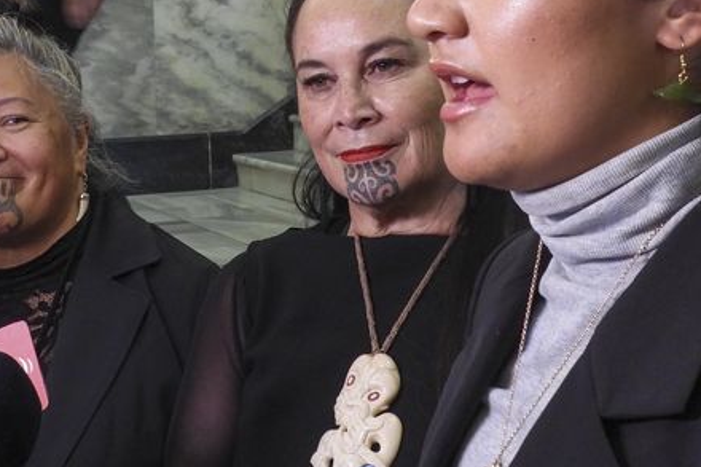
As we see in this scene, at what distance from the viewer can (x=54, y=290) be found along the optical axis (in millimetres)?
2801

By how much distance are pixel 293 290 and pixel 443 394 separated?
66 centimetres

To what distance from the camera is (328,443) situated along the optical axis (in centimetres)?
210

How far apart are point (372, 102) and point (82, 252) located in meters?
0.80

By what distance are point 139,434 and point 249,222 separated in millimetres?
4859

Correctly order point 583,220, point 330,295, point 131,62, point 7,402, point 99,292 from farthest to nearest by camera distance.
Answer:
1. point 131,62
2. point 99,292
3. point 330,295
4. point 583,220
5. point 7,402

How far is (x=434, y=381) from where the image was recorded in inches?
83.0

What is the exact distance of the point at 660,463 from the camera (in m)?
1.28

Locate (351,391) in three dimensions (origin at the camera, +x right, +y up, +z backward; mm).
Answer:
(0, -231, -2126)

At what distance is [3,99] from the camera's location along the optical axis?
9.35 feet

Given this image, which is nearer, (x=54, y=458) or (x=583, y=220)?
(x=583, y=220)

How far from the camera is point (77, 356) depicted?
8.54 feet

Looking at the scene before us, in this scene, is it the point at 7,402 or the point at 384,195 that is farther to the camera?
the point at 384,195

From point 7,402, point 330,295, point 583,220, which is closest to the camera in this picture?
point 7,402

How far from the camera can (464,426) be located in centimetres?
157

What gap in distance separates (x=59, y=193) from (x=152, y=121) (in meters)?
6.24

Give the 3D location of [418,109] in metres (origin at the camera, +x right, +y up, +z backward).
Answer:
(0.11, 0.20, -2.33)

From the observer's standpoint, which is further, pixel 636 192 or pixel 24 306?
pixel 24 306

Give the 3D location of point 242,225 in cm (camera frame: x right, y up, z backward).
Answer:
(-55, 4, -727)

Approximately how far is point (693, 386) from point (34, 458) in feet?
5.00

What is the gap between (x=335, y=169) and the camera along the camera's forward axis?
238 centimetres

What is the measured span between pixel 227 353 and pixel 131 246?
59cm

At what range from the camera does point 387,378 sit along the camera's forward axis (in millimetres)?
2111
